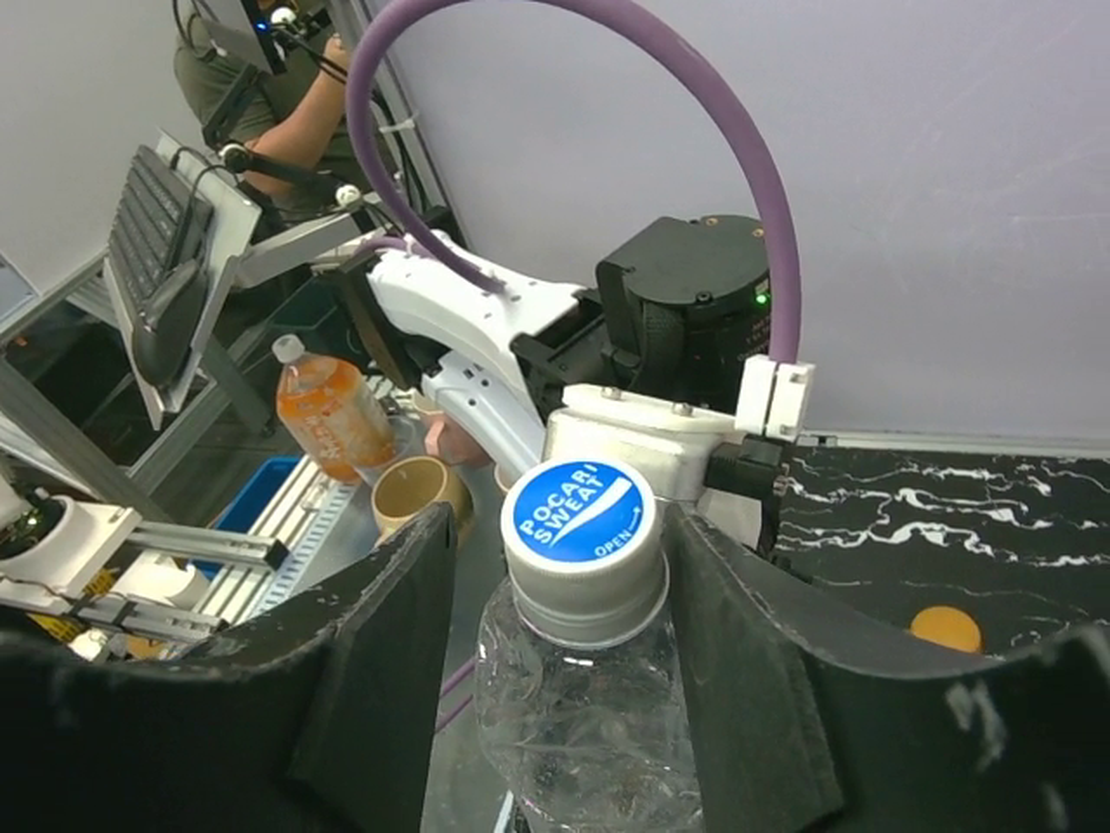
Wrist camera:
Turn this photo 90° to the right: does the bottle @ x=330, y=408 end up below or above the cap @ x=580, y=519? Above.
With a close-up lens at one fixed working distance, which of the bottle @ x=330, y=408 or the cap @ x=580, y=519 would take less scanning to image completely? The cap.
Would an on-camera flash light the bottle @ x=330, y=408 less strongly than the cap @ x=580, y=519? Yes.
If a reach ended at the bottle @ x=330, y=408 instead of the cap @ x=580, y=519, which way must the arm go to fix it, right or left? Right.
If they were exactly equal in size, which would fill less of the frame: the bottle @ x=330, y=408 or the cap @ x=580, y=519? The bottle.
Would a photo of the bottle @ x=330, y=408 taken from the same distance as one of the cap @ x=580, y=519 show it smaller? No.
